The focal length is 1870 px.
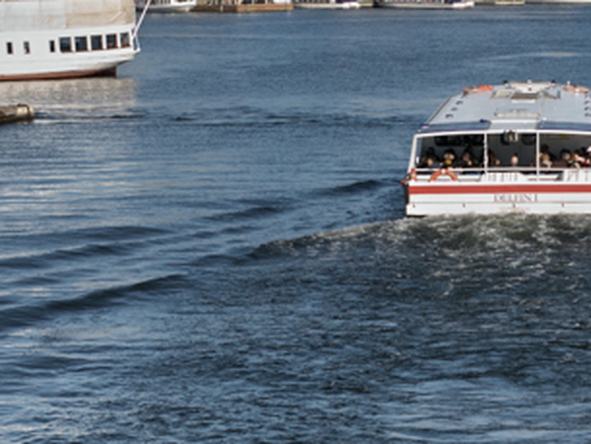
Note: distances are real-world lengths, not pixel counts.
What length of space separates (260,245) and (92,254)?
2.91m

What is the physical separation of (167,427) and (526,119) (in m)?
14.5

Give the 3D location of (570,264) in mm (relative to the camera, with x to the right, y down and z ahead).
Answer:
(4205, 652, 28363)

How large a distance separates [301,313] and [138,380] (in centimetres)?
409

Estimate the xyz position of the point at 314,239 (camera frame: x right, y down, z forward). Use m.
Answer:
(0.34, 0.30, 32.33)

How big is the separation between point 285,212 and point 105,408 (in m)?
16.7

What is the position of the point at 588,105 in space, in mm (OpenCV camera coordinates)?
(5876, -2335, 37253)

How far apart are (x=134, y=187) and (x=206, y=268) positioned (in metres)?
11.9

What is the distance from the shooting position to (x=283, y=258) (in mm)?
30765

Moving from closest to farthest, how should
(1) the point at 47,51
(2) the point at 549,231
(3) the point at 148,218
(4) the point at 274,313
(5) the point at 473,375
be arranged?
(5) the point at 473,375 → (4) the point at 274,313 → (2) the point at 549,231 → (3) the point at 148,218 → (1) the point at 47,51

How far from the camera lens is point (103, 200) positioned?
1547 inches

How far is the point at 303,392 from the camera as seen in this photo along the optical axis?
21307mm

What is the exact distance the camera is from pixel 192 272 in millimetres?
29819

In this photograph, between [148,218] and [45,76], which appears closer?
[148,218]

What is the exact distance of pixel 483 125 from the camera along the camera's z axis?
32438 mm

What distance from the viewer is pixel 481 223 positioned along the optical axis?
31229mm

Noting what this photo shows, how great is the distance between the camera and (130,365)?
23177 millimetres

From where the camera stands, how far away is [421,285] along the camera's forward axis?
2716 cm

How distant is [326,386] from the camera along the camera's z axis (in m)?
21.5

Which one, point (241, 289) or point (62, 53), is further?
point (62, 53)

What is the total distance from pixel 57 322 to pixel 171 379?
4253mm

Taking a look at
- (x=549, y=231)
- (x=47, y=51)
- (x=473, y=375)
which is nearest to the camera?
(x=473, y=375)

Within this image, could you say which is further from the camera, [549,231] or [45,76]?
[45,76]
